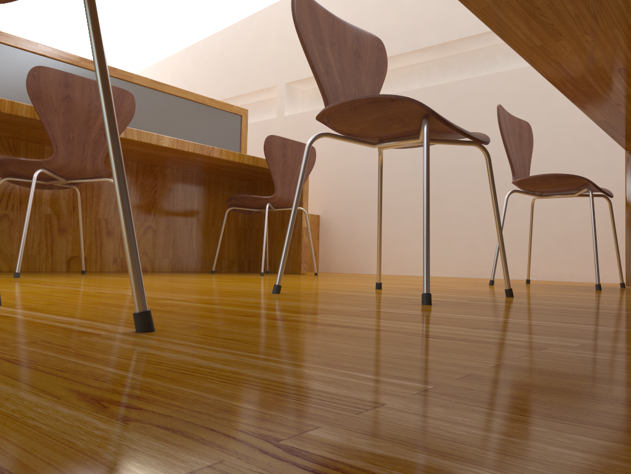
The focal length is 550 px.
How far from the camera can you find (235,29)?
470 centimetres

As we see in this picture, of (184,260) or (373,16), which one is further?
(373,16)

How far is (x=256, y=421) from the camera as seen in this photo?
237 mm

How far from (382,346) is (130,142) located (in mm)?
2101

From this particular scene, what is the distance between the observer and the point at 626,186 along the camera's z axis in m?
2.24

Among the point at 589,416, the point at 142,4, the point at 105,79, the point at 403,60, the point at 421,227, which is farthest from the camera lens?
the point at 142,4

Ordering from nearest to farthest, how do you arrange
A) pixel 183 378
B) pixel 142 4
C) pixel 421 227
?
pixel 183 378 → pixel 421 227 → pixel 142 4

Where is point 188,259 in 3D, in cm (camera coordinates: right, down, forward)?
(-71, 12, 303)

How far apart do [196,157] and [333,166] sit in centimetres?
152

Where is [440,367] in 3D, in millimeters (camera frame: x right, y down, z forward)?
(85, 88, 370)

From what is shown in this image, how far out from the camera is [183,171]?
3.01m

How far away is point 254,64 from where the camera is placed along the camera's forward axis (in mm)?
4526

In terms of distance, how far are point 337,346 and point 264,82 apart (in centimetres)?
423

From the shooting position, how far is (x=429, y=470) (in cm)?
18

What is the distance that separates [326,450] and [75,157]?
1.91m

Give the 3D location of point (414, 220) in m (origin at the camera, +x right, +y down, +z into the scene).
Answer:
(0.63, -0.10, 3.51)

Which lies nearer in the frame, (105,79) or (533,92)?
(105,79)

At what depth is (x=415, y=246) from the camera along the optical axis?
11.5ft

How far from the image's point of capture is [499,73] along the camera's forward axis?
10.5 ft

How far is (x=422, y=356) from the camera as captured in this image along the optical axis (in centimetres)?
41

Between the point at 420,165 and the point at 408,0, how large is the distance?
1114mm

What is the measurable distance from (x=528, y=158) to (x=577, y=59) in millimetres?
1026
